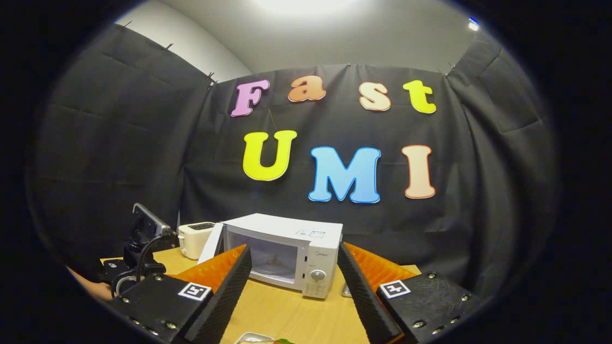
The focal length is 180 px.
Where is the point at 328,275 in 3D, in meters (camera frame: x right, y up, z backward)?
(0.067, -0.316, -0.397)

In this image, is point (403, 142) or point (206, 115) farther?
point (206, 115)

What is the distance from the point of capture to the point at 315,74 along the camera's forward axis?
3.187 ft

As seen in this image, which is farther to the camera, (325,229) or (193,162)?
(193,162)

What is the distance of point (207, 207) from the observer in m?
0.94

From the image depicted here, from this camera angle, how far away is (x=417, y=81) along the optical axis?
0.81m

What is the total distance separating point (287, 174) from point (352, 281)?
780 millimetres

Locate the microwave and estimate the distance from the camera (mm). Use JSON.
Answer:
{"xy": [319, 246], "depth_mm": 417}

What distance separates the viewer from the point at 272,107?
3.198ft

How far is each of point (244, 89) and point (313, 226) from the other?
1.08m

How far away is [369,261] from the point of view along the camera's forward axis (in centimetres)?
11.0

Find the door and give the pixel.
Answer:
(212, 243)

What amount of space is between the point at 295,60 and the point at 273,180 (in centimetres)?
225.4

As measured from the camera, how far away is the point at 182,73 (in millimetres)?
916

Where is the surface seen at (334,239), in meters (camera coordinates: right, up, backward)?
(0.087, -0.225, -0.480)

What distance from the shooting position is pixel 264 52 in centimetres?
191.2

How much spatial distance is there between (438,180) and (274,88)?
3.702 ft

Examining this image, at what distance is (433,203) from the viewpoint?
670 mm

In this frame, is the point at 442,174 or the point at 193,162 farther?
the point at 193,162
